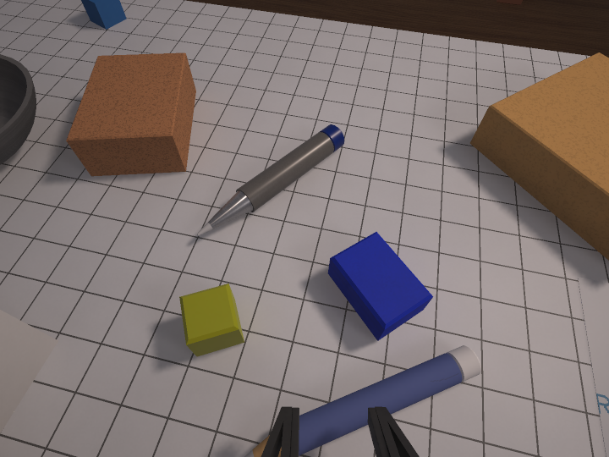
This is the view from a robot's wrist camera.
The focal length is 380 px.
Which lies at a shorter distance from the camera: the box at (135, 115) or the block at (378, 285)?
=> the block
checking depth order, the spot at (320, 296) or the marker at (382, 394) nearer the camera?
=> the marker at (382, 394)
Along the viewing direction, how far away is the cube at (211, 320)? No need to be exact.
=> 6 inches
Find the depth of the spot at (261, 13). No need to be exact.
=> 12 inches
